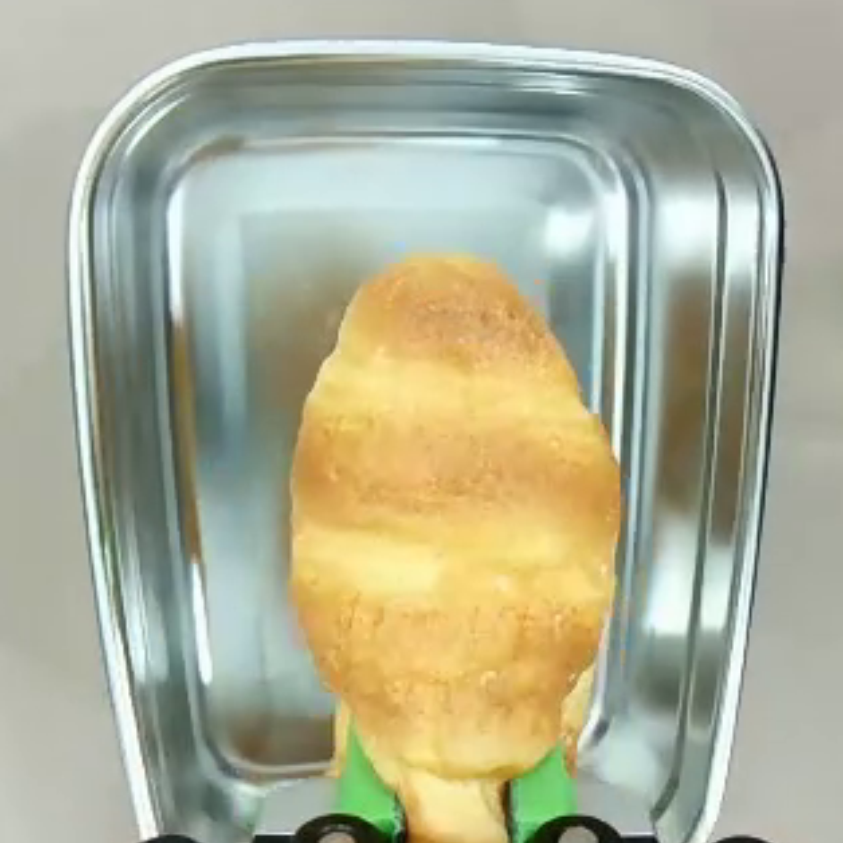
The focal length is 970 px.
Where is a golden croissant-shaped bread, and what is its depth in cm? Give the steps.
Position in the image: (457, 487)
Edge pixels: (293, 598), (610, 598)
Apparent size = 610 - 293 = 317 px
True size ≈ 3.9 cm
Depth = focal length * true size / apparent size = 970 * 3.9 / 317 = 11.9 cm
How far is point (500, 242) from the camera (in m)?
0.217
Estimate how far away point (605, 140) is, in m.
0.205
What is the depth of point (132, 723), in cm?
17.1
